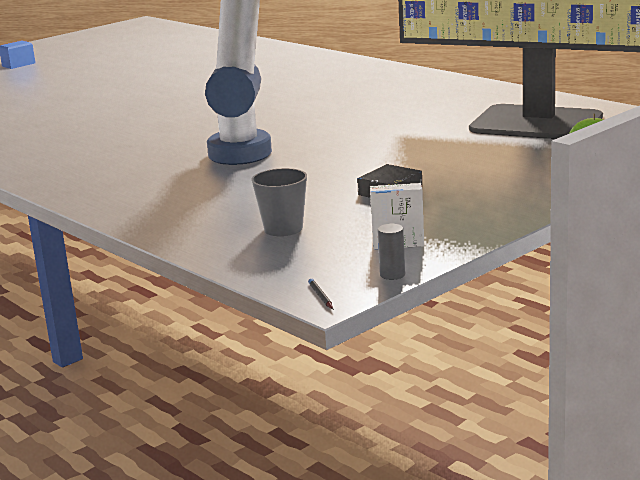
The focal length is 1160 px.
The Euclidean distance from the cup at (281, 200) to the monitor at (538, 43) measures 0.67 m.
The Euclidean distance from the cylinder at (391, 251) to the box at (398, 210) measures 0.11 m.
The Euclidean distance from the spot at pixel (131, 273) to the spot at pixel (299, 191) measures 2.15 m.
